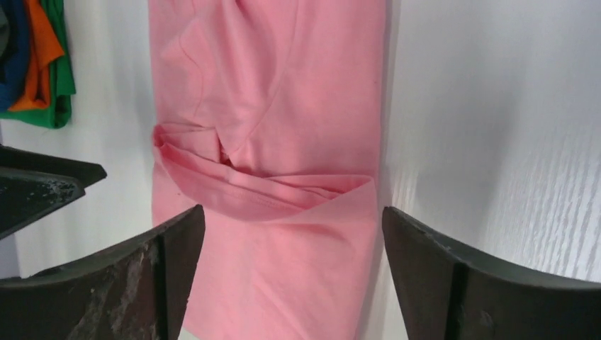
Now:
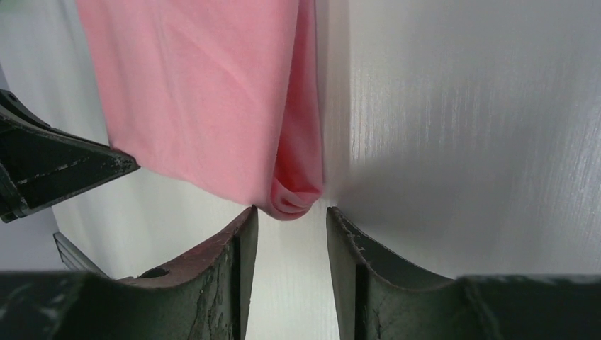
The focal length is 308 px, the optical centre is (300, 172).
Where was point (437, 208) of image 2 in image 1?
out of view
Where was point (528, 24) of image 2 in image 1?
out of view
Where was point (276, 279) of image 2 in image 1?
out of view
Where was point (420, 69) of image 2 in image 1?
out of view
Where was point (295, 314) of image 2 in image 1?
out of view
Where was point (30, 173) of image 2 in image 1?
out of view
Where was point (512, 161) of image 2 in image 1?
out of view
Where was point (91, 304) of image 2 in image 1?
on the gripper
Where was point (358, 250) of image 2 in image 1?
on the gripper
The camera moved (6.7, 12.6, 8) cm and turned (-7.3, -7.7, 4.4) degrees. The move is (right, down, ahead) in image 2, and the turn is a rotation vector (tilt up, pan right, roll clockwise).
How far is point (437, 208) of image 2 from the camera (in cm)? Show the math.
Same point in image 1: out of view, so can't triangulate
Estimated depth ≈ 11.6 cm
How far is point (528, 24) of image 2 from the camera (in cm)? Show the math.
Same point in image 1: out of view, so can't triangulate
Estimated depth ≈ 8.6 cm
